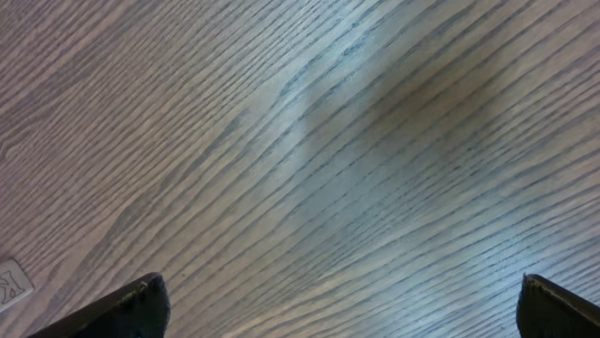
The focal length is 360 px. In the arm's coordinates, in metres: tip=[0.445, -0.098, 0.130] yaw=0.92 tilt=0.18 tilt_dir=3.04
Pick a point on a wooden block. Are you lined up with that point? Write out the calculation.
Wooden block: pixel (10, 287)
Going straight down, the gripper lands at: (362, 156)
Offset right in the image ≈ -0.264 m
Offset up in the image ≈ -0.108 m
Image right, in the arm's axes = (cos(yaw), sin(yaw)) = (cos(0.92), sin(0.92)) = (0.606, 0.796)
Image up, in the arm's axes = (-sin(yaw), cos(yaw)) = (-0.796, 0.606)
Move = offset right × image right + offset up × image up = -0.264 × (0.606, 0.796) + (-0.108) × (-0.796, 0.606) = (-0.074, -0.276) m
New position = tip + move = (0.445, -0.098) + (-0.074, -0.276) = (0.371, -0.374) m
Length of the move = √((-0.074)² + (-0.276)²) = 0.286 m
Lined up (within 0.02 m)? 0.286 ≥ 0.02, so no
